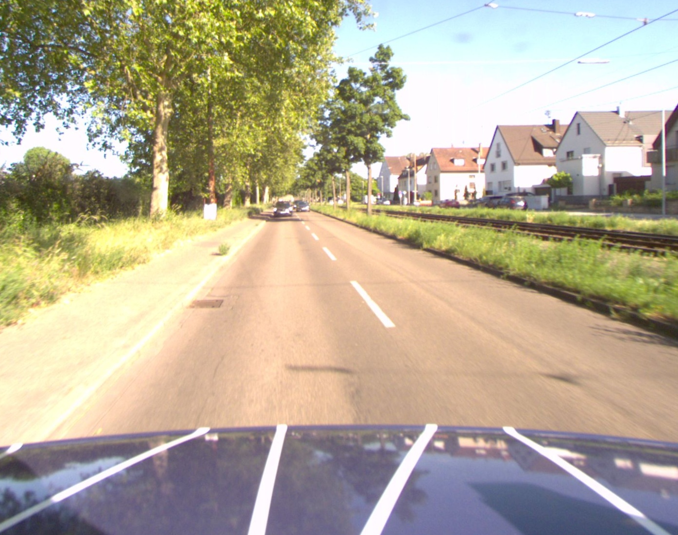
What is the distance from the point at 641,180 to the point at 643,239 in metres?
33.0

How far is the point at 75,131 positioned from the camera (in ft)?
62.6

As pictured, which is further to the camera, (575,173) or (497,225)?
(575,173)

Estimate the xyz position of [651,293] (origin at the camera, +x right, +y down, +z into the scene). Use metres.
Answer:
(4.34, 0.30, 7.06)

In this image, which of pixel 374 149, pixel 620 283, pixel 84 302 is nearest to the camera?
pixel 84 302

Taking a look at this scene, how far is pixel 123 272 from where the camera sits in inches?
349

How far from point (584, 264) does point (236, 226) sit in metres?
20.3

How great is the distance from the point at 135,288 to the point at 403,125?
24.0m

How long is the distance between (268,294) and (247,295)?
1.25 feet

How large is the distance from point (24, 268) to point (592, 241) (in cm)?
1939

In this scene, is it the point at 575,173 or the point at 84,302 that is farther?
the point at 575,173

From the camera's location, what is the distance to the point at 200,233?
17.3 m

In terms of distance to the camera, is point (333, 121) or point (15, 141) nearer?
point (15, 141)

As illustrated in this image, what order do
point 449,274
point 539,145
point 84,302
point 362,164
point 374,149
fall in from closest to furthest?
point 84,302
point 449,274
point 374,149
point 362,164
point 539,145

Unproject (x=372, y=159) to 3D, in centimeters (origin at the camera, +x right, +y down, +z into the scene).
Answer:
(190, -698, 2814)

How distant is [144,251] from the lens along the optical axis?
10.7m

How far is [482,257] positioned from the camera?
1087 cm

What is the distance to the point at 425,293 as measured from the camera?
344 inches

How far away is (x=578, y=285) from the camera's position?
715 centimetres

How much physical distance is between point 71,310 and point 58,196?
47.0 feet

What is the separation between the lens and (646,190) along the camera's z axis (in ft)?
129

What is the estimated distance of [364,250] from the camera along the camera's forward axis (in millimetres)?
15974

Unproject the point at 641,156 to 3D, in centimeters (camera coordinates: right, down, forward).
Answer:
(2815, -1083, 4509)
